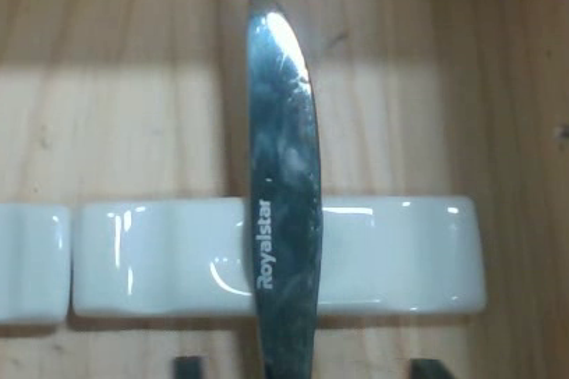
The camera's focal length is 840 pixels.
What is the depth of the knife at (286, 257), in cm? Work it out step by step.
Real span ≈ 1.8 cm
Edges: (251, 259), (321, 257)
Span in pixels = √((321 - 251)² + (259 - 257)²) = 70 px
Depth = focal length · real span / span in pixels = 840 · 1.8 / 70 = 21.6 cm
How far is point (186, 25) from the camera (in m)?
0.25
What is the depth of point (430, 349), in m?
0.23
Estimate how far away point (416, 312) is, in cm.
22.5
